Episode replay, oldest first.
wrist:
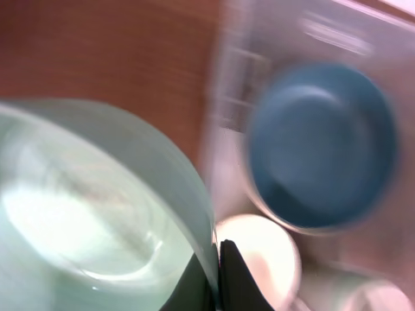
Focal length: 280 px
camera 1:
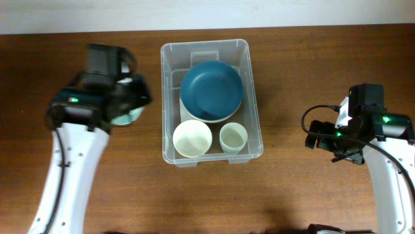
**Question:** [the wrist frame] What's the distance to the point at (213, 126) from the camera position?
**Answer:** 15.0 inches.

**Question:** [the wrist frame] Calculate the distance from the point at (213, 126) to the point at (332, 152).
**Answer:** 6.6 inches.

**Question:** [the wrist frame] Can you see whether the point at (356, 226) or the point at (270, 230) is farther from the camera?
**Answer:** The point at (356, 226).

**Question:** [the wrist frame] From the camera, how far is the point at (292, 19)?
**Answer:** 16.9 inches.

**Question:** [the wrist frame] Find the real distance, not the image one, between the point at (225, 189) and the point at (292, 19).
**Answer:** 11.2 inches.

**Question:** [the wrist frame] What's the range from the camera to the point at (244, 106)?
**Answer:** 15.5 inches.

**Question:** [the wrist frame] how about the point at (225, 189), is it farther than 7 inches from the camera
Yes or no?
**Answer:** Yes.

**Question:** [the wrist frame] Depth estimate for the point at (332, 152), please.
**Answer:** 15.0 inches.

